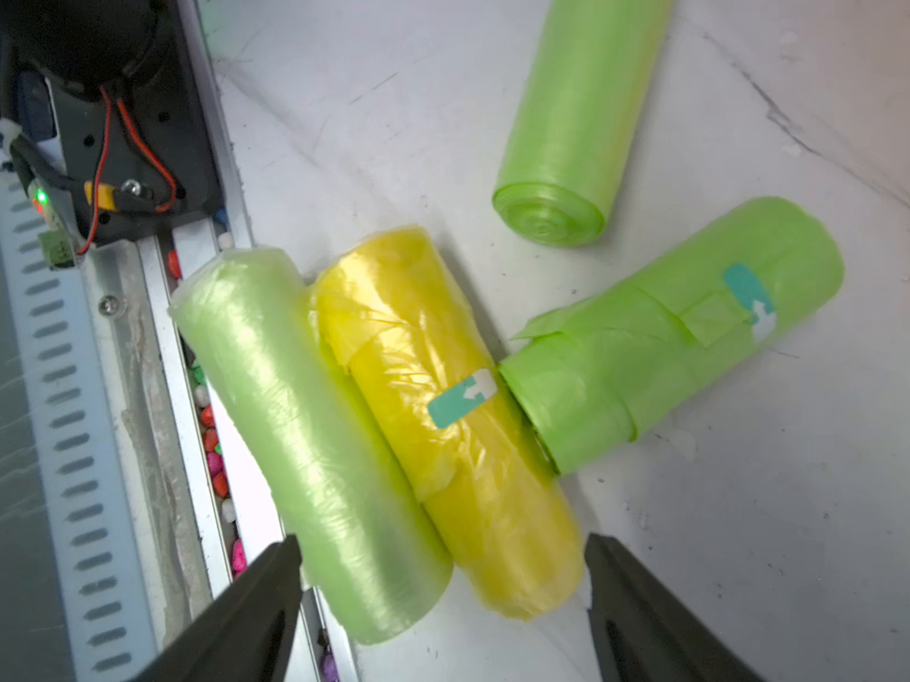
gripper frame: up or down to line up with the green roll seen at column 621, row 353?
Up.
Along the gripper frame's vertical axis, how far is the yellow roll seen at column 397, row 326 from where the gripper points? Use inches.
Up 1.2 inches.
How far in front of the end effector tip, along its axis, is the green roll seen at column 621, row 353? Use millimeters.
58 millimeters.
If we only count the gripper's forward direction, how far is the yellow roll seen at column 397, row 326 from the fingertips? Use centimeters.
6.3 centimeters.
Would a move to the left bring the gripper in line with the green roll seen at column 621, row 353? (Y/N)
N.
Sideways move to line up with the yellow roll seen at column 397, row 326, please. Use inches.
Left 0.6 inches.
